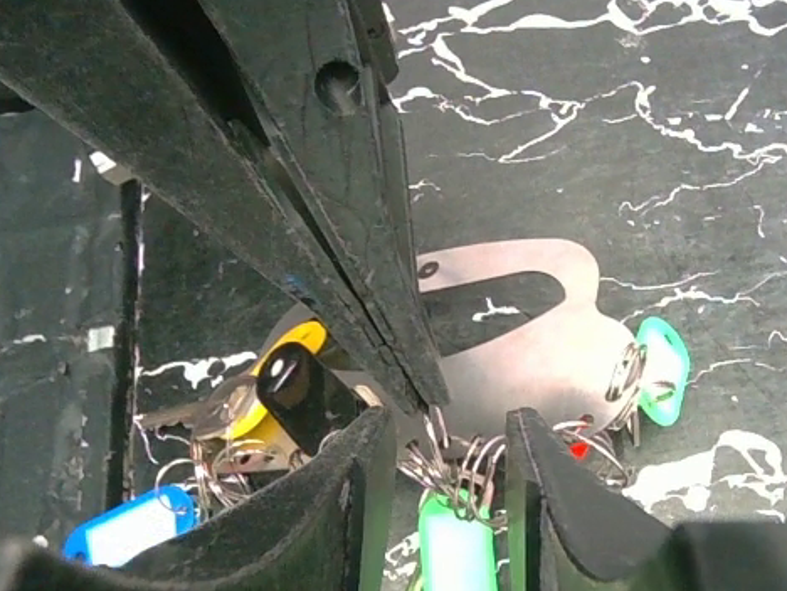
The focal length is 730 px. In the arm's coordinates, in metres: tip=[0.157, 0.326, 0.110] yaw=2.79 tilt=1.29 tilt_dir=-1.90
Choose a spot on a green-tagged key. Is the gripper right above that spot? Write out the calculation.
Green-tagged key: at (454, 539)
Going straight down, the gripper lands at: (480, 508)
Error right in the picture: about -0.007 m
Error up in the picture: about -0.010 m
Picture right, in the arm's axes = (cos(yaw), sin(yaw)) = (cos(2.79), sin(2.79)) = (-0.939, 0.344)
Picture up, in the arm's axes = (-sin(yaw), cos(yaw)) = (-0.344, -0.939)
Move = error right * picture right + error up * picture up = -0.007 * (-0.939, 0.344) + (-0.010) * (-0.344, -0.939) = (0.010, 0.007) m
New position = tip + move = (0.157, 0.326) + (0.010, 0.007) = (0.167, 0.333) m
Distance to move = sqrt(0.010^2 + 0.007^2) = 0.012 m
Lined up (within 0.02 m)? 0.012 < 0.02, so yes
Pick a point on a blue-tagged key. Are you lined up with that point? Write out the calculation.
Blue-tagged key: at (148, 521)
Going straight down, the gripper lands at: (480, 508)
Error right in the picture: about -0.106 m
Error up in the picture: about -0.003 m
Picture right, in the arm's axes = (cos(yaw), sin(yaw)) = (cos(2.79), sin(2.79)) = (-0.939, 0.344)
Picture up, in the arm's axes = (-sin(yaw), cos(yaw)) = (-0.344, -0.939)
Move = error right * picture right + error up * picture up = -0.106 * (-0.939, 0.344) + (-0.003) * (-0.344, -0.939) = (0.101, -0.034) m
New position = tip + move = (0.157, 0.326) + (0.101, -0.034) = (0.258, 0.292) m
Distance to move = sqrt(0.101^2 + (-0.034)^2) = 0.107 m
Lined up (within 0.02 m)? 0.107 >= 0.02, so no
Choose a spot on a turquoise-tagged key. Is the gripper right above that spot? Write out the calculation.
Turquoise-tagged key: at (668, 357)
Going straight down, the gripper lands at: (480, 508)
Error right in the picture: about 0.062 m
Error up in the picture: about 0.042 m
Picture right, in the arm's axes = (cos(yaw), sin(yaw)) = (cos(2.79), sin(2.79)) = (-0.939, 0.344)
Picture up, in the arm's axes = (-sin(yaw), cos(yaw)) = (-0.344, -0.939)
Move = error right * picture right + error up * picture up = 0.062 * (-0.939, 0.344) + 0.042 * (-0.344, -0.939) = (-0.073, -0.018) m
New position = tip + move = (0.157, 0.326) + (-0.073, -0.018) = (0.084, 0.308) m
Distance to move = sqrt((-0.073)^2 + (-0.018)^2) = 0.075 m
Lined up (within 0.02 m)? 0.075 >= 0.02, so no
